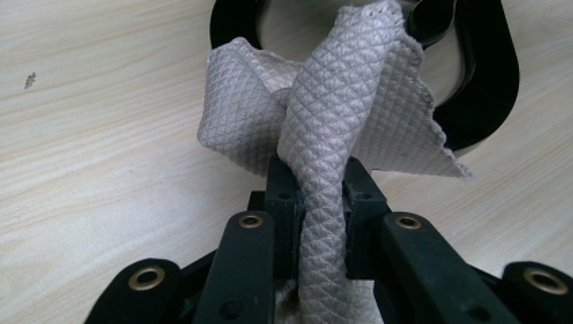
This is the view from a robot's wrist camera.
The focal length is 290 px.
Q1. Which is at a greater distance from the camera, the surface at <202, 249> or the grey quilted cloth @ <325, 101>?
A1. The surface at <202, 249>.

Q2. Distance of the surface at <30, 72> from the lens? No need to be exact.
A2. 222 mm.

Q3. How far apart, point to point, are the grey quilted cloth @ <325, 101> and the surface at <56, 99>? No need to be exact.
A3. 222 mm.

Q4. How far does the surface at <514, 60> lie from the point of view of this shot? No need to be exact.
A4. 267 mm.

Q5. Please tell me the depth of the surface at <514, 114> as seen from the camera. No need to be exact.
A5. 242 mm.

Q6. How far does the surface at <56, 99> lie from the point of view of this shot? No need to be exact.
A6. 213 mm.

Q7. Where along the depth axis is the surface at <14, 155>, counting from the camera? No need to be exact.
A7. 190 mm.

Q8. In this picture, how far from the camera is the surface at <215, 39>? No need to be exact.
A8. 250 mm.

